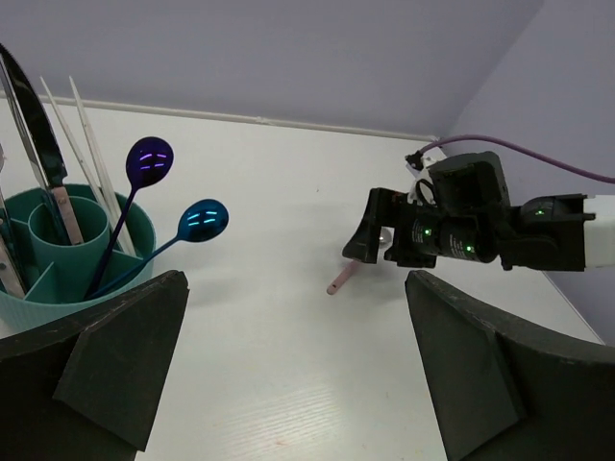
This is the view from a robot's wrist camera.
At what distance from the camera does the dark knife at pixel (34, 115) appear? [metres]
0.308 m
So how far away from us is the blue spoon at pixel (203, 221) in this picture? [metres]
0.377 m
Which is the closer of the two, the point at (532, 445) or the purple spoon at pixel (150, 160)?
the point at (532, 445)
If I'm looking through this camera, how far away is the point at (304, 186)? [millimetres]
680 mm
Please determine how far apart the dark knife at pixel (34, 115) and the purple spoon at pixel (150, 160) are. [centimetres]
9.7 cm
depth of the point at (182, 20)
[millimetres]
605 mm
